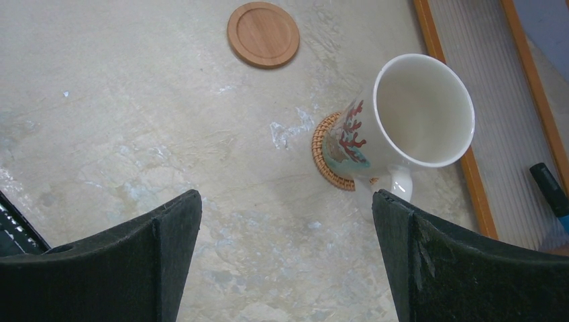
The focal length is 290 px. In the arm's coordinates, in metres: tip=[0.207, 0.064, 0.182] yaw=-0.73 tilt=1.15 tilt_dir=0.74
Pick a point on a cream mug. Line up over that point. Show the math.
Cream mug: pixel (402, 132)
Going straight down, the gripper lands at: (254, 217)
Gap right in the picture ≈ 0.146 m
Gap up in the picture ≈ 0.085 m
Picture right, in the arm's axes = (cos(yaw), sin(yaw)) = (cos(-0.73), sin(-0.73)) = (0.745, -0.667)
Picture up, in the arm's axes = (-sin(yaw), cos(yaw)) = (0.667, 0.745)
Move = gap right · picture right + gap up · picture up = 0.146 · (0.745, -0.667) + 0.085 · (0.667, 0.745) = (0.165, -0.034) m
Target = tip + move = (0.207, 0.064) + (0.165, -0.034) = (0.372, 0.030) m
Distance to move = √(0.165² + (-0.034)²) = 0.168 m
Lined up to begin with (within 0.02 m)? 0.168 ≥ 0.02, so no
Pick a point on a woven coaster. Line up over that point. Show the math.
Woven coaster: pixel (344, 184)
Going straight down, the gripper lands at: (254, 217)
Gap right in the picture ≈ 0.106 m
Gap up in the picture ≈ 0.039 m
Picture right, in the arm's axes = (cos(yaw), sin(yaw)) = (cos(-0.73), sin(-0.73)) = (0.745, -0.667)
Picture up, in the arm's axes = (-sin(yaw), cos(yaw)) = (0.667, 0.745)
Move = gap right · picture right + gap up · picture up = 0.106 · (0.745, -0.667) + 0.039 · (0.667, 0.745) = (0.105, -0.042) m
Target = tip + move = (0.207, 0.064) + (0.105, -0.042) = (0.312, 0.022) m
Distance to move = √(0.105² + (-0.042)²) = 0.113 m
Lined up to begin with (within 0.02 m)? 0.113 ≥ 0.02, so no
